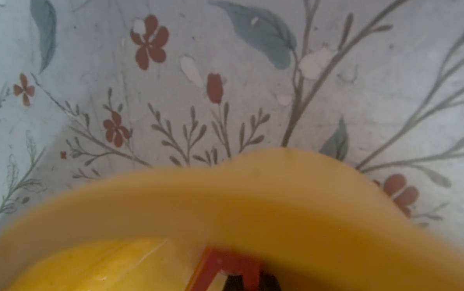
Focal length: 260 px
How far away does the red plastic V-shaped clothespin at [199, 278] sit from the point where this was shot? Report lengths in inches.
About 3.9 inches
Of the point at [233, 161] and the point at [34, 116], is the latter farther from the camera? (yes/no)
Yes
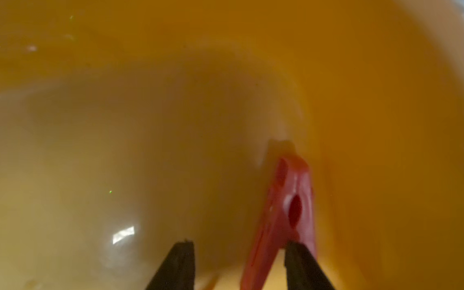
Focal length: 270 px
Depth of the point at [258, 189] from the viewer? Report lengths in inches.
About 4.3 inches
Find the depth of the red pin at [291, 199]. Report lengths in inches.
About 4.0 inches
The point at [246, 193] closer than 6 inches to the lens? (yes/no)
Yes
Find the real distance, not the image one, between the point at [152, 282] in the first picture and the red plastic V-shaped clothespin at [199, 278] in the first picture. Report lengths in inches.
About 1.1 inches
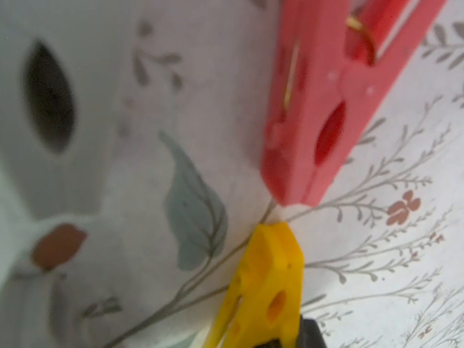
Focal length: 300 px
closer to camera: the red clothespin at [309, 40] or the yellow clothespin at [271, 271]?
The red clothespin
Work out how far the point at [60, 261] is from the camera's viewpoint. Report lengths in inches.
About 2.4 inches
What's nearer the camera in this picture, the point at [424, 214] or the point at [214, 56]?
The point at [214, 56]
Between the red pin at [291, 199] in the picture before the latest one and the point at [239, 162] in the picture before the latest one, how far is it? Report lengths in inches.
About 0.9 inches
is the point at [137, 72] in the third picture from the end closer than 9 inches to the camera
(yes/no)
Yes
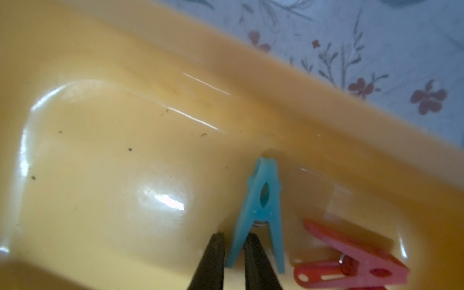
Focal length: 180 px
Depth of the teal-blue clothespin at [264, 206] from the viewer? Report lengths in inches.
About 3.5 inches
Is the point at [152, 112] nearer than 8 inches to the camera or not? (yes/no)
Yes
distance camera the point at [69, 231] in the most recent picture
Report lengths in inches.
About 3.9 inches
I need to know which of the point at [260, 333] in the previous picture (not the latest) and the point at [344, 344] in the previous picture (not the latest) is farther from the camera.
The point at [344, 344] in the previous picture (not the latest)
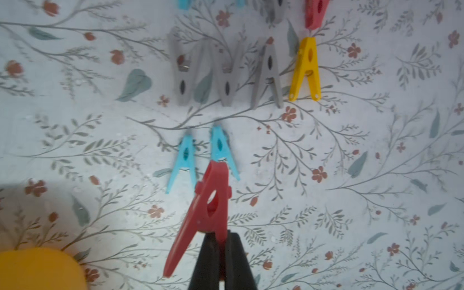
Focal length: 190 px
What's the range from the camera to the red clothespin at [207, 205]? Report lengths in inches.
About 3.6 inches
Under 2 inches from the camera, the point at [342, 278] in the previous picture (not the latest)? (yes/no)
No
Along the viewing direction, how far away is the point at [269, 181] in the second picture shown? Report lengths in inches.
About 4.2 inches
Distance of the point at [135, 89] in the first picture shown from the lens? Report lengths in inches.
About 4.1 inches
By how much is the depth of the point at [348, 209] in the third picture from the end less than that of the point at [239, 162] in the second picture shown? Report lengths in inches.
0.8 inches
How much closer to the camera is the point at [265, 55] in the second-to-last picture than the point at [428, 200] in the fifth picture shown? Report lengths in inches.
7.0 inches
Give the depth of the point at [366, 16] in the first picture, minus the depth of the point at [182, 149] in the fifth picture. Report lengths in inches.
-3.8 inches
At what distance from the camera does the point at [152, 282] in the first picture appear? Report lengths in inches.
About 4.5 inches
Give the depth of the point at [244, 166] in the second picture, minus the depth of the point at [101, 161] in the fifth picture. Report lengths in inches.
-2.4 inches
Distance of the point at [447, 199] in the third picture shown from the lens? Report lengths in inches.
About 3.9 inches
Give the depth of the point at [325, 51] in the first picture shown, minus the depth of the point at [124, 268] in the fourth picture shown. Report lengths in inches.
-1.0 inches
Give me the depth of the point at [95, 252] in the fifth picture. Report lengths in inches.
About 7.1 inches
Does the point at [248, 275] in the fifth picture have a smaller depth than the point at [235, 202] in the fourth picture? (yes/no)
Yes
